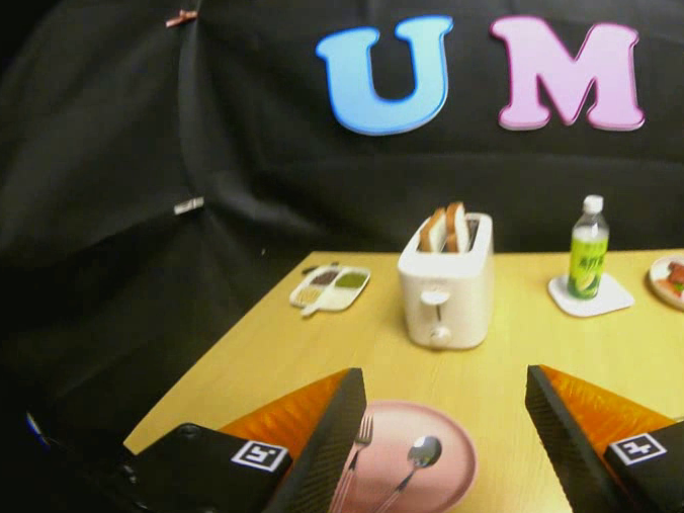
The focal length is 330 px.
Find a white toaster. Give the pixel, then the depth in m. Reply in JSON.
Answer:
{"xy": [446, 292], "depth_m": 0.433}

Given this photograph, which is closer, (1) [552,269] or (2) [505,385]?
(2) [505,385]

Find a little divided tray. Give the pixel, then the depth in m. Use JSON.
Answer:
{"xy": [330, 287], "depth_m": 0.759}

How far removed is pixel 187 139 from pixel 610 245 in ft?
4.143

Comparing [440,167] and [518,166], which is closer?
[518,166]

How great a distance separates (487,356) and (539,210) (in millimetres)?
454

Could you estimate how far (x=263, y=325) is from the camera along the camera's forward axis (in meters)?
0.672

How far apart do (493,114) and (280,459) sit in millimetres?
763

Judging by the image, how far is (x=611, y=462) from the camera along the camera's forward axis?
0.160 feet

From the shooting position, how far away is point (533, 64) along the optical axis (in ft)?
1.687

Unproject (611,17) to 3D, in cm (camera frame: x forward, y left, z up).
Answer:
(36.0, -53.9, 64.0)

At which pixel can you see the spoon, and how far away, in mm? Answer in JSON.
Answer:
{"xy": [402, 485], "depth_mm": 282}

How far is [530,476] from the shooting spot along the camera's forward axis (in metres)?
0.241

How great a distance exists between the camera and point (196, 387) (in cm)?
50.7

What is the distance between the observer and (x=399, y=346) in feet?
1.732

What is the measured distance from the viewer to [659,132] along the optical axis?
0.447 metres

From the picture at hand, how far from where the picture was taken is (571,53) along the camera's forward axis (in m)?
0.461

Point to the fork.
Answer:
[351, 466]

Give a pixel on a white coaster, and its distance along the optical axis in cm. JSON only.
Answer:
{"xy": [609, 302], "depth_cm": 43.9}

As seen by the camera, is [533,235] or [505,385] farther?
[533,235]

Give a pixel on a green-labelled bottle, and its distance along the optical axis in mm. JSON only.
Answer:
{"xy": [588, 252], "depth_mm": 421}

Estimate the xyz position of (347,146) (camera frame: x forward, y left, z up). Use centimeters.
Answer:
(78.4, -0.1, 30.9)

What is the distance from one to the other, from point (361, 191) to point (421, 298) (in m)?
0.455
